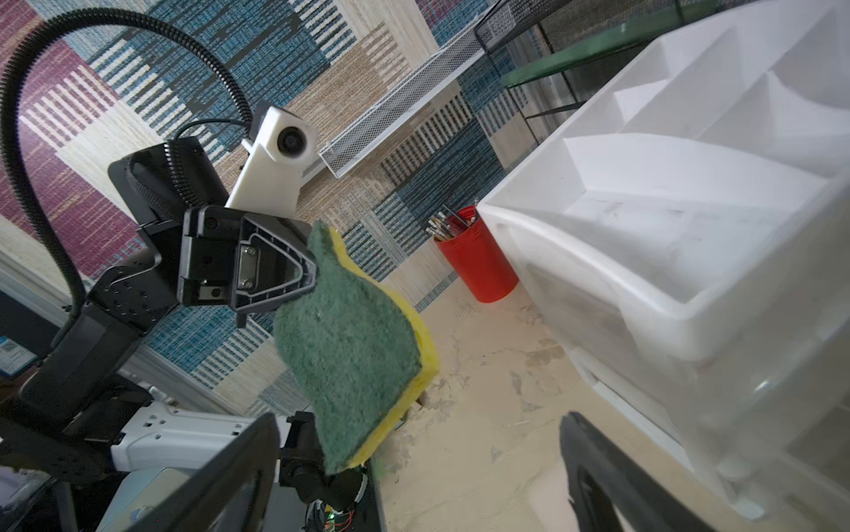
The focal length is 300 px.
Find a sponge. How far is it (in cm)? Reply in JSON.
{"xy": [349, 340], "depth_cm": 15.4}
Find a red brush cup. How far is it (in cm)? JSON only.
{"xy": [478, 262], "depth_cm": 55.2}
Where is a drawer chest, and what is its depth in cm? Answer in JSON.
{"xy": [667, 276], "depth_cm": 18.5}
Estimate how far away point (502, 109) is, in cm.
71.8
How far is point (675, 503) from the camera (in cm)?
6.2
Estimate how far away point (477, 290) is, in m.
0.593
